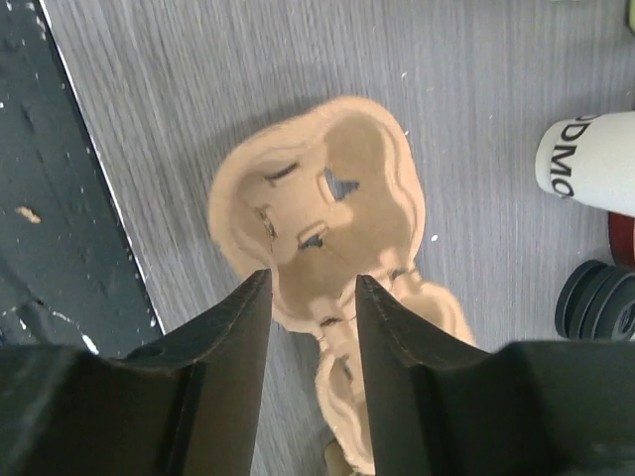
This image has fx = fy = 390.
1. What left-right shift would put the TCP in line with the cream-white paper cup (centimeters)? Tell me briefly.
19 centimeters right.
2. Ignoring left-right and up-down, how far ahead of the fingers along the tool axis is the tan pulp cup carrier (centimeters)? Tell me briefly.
7 centimeters ahead.
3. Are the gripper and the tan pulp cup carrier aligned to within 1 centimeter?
no
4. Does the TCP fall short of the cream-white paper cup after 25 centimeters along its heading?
no
